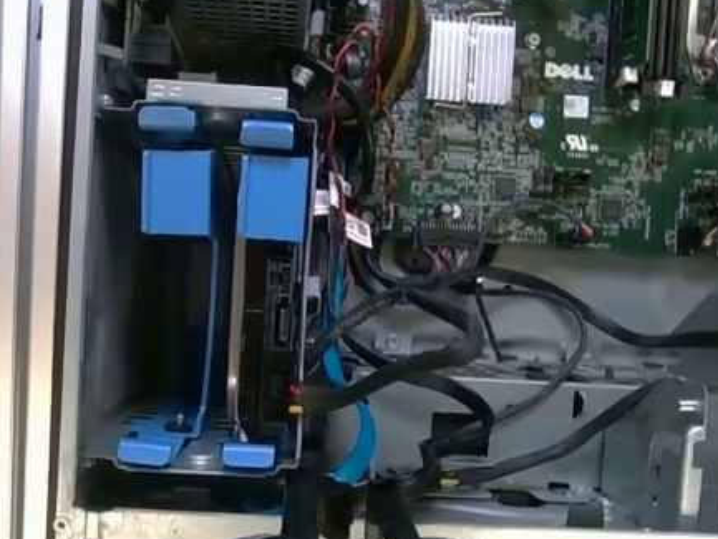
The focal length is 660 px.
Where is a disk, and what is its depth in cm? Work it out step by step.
Location: (271, 315)
Opposite edges: (264, 439), (274, 242)
Span in pixels = √((274 - 264)² + (439 - 242)²) = 197 px
True span ≈ 6.4 cm
Depth = focal length · true span / span in pixels = 660 · 6.4 / 197 = 21.4 cm
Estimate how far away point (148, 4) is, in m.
0.23
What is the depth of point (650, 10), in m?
0.32
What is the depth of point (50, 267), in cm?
35.2
